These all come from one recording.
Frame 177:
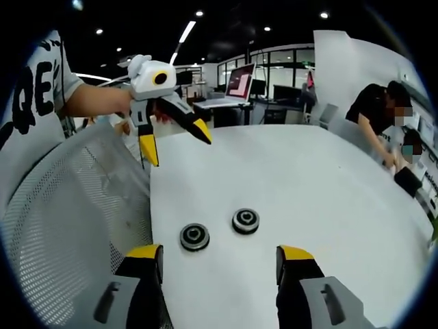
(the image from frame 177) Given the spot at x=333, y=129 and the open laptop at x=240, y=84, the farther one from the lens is the spot at x=333, y=129.
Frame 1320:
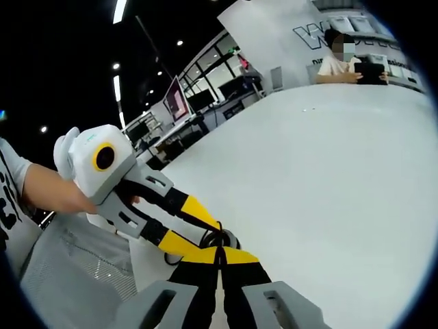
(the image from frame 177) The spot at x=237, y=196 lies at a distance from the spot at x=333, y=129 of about 2.03 m.
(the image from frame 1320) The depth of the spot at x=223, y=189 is 0.24 m.
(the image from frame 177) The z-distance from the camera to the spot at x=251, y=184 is 0.31 m.
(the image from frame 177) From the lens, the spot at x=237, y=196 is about 0.28 m away.
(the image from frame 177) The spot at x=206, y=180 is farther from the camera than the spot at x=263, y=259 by 0.15 m.
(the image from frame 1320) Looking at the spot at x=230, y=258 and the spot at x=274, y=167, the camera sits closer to the spot at x=230, y=258.
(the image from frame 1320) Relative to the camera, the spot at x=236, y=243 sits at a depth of 0.13 m.
